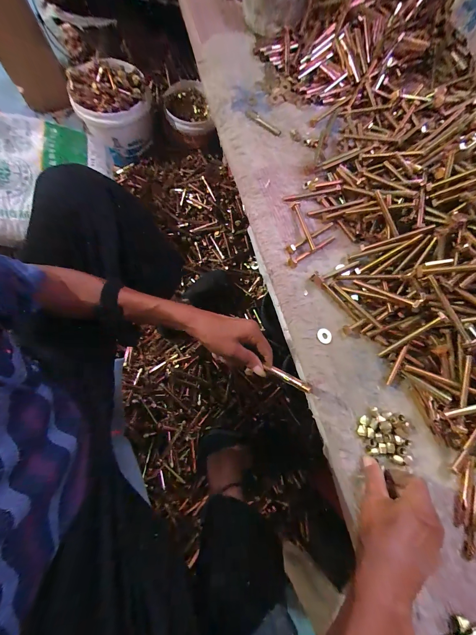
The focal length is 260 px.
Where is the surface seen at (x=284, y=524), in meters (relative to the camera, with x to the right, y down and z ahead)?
(0.131, 0.582, 0.732)

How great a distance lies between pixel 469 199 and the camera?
0.36 metres

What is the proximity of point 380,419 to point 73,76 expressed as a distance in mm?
1301

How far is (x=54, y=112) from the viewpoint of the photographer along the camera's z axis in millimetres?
1140

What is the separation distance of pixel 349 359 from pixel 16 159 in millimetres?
903

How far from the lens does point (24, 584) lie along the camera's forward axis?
9.20 inches

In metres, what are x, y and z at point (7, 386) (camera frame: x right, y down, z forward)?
(-0.240, 0.071, 0.271)

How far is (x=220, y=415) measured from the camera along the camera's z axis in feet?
2.29

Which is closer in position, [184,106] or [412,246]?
[412,246]

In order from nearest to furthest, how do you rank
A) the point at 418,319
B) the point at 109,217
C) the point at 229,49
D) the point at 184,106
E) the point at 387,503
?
the point at 387,503 < the point at 418,319 < the point at 229,49 < the point at 109,217 < the point at 184,106

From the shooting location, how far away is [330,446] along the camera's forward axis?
0.36 m

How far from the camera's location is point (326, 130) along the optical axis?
55.1 centimetres

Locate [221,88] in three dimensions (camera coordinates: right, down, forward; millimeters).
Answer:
(-35, -490, 558)

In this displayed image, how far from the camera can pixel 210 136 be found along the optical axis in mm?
964

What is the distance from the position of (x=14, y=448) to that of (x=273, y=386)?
573mm

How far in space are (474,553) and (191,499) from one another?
53.6 cm

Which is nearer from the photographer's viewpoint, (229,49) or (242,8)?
(242,8)

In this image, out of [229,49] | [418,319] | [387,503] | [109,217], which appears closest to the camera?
[387,503]

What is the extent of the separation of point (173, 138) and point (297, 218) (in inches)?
30.86

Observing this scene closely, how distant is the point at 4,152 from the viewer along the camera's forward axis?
0.66m

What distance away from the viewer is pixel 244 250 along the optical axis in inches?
35.23

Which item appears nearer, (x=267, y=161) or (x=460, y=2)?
(x=267, y=161)

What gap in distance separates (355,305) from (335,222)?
163mm
